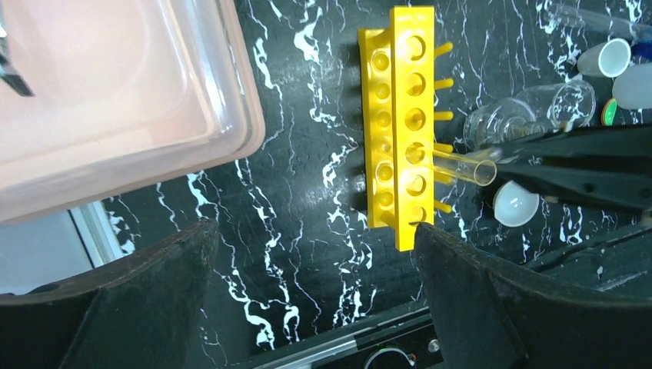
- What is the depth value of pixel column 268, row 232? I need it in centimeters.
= 40.0
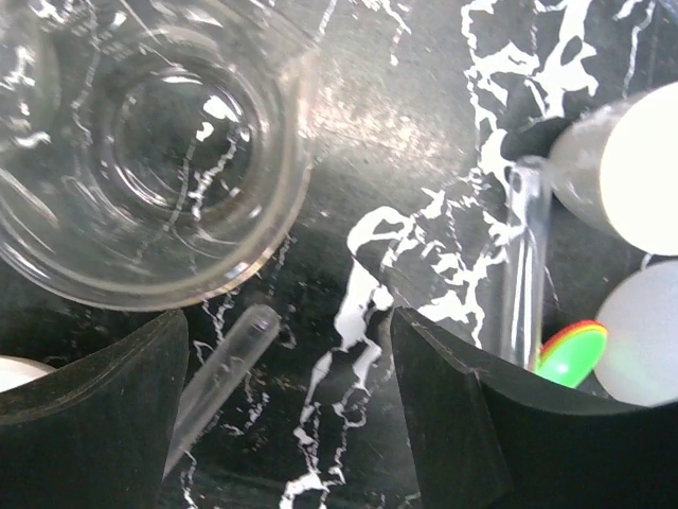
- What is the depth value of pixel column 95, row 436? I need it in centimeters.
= 7.4
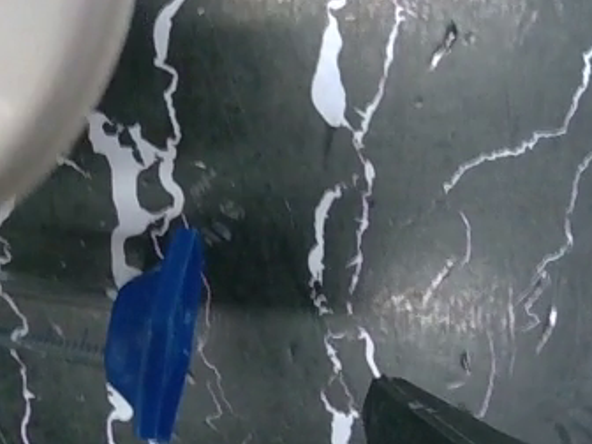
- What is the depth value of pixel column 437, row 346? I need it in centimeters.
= 22.1
